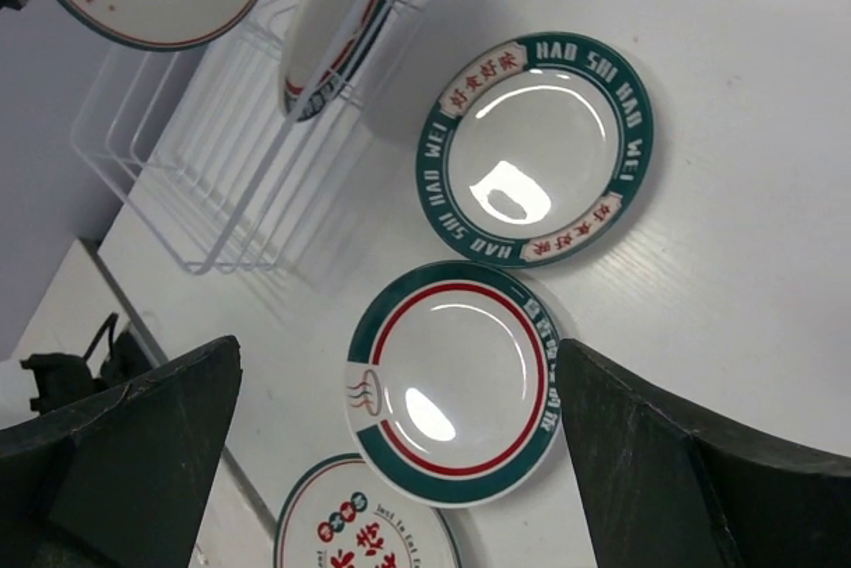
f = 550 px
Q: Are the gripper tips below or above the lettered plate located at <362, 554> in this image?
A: Above
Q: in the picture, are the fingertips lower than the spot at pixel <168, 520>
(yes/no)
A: No
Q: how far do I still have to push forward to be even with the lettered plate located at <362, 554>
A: ~4.5 cm
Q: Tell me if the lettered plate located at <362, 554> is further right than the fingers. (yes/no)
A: No
